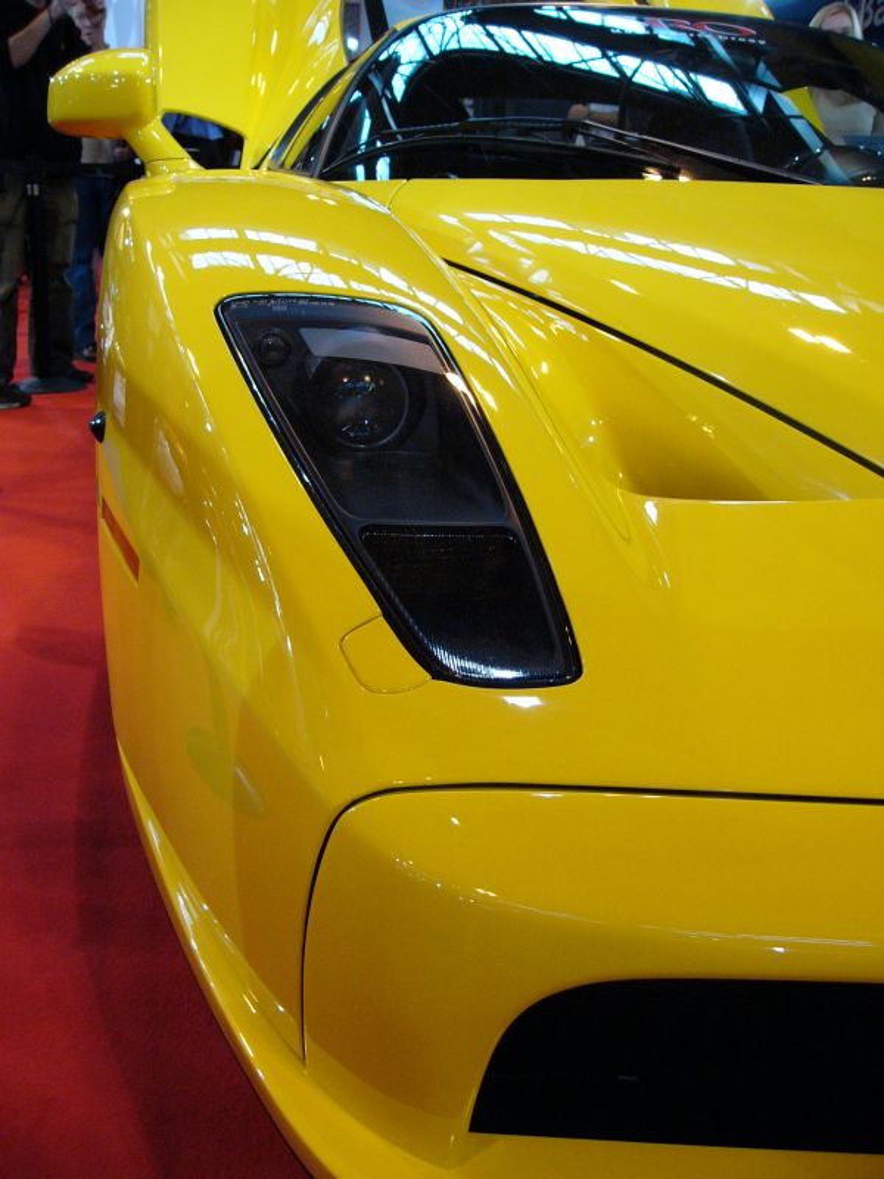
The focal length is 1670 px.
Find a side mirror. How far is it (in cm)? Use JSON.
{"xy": [115, 105], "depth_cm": 274.8}
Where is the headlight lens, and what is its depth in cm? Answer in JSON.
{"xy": [407, 484], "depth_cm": 182.6}
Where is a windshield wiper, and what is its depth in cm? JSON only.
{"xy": [562, 142], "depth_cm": 243.2}
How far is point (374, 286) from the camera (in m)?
1.95
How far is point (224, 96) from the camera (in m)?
3.01
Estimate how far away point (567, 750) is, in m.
1.64
